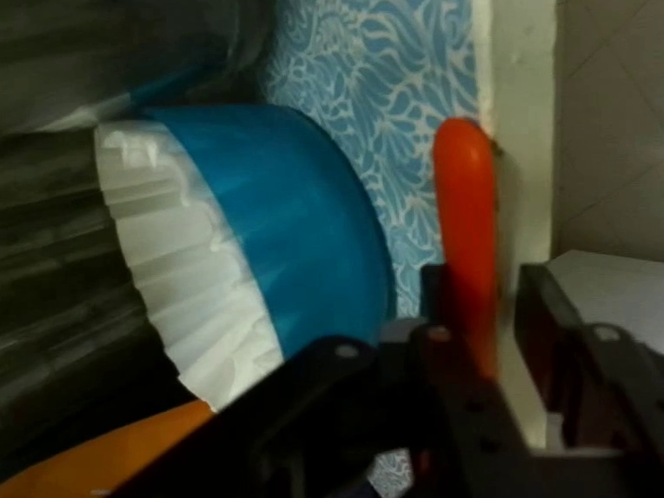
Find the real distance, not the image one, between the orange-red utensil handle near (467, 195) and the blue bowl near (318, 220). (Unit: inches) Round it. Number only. 2
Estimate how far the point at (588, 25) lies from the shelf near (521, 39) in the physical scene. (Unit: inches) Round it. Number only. 18
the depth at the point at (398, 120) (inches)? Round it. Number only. 7
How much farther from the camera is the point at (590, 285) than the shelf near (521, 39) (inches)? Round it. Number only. 16
